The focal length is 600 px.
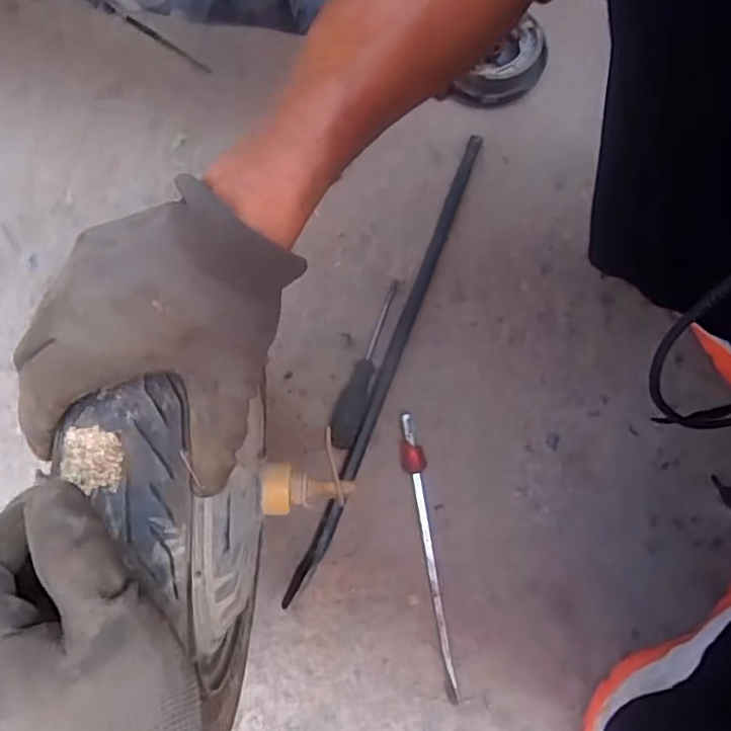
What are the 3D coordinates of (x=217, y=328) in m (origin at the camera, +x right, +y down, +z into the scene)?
(-0.066, -0.017, 0.270)

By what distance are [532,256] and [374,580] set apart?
389mm

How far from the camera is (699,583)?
0.609 meters

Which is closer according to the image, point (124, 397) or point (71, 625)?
point (71, 625)

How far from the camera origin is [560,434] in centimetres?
63.1

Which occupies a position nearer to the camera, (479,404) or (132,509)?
(132,509)

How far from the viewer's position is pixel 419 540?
0.602m

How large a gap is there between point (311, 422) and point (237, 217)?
0.376 meters

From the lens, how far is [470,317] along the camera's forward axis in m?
0.656

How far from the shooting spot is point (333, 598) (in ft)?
1.935

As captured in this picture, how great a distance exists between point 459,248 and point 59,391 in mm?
498

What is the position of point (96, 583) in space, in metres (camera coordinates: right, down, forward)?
(-0.098, 0.080, 0.220)

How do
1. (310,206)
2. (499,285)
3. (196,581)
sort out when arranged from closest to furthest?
(310,206) → (196,581) → (499,285)

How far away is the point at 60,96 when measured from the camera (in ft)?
2.277

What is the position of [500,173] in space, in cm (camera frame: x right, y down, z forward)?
(15.7, -22.3, 69.9)

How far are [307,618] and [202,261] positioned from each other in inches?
17.04

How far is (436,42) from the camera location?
0.302 metres

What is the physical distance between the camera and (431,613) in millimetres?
588

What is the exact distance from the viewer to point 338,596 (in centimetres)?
59.1

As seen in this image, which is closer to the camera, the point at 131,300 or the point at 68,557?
the point at 68,557

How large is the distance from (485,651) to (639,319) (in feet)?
1.253

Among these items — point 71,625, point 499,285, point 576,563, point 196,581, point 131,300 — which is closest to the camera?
point 71,625

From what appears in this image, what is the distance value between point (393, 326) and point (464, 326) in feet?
0.254
